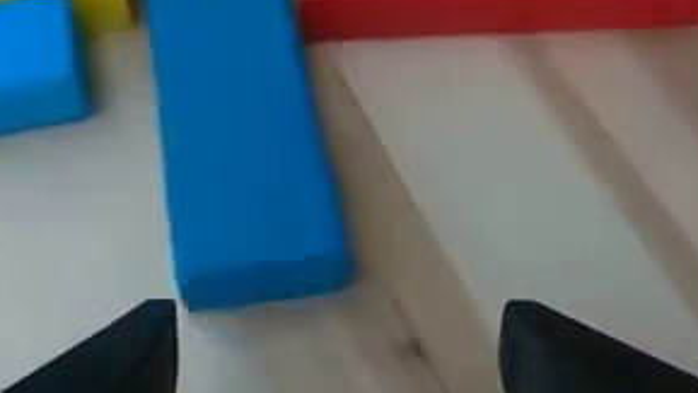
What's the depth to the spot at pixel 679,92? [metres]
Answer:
0.166
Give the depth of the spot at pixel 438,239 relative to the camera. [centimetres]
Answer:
14.4
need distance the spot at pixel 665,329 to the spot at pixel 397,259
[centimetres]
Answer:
4.6
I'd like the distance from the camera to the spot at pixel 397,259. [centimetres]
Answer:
14.2
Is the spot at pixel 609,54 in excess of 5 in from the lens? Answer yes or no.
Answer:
yes
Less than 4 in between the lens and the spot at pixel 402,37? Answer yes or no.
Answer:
no
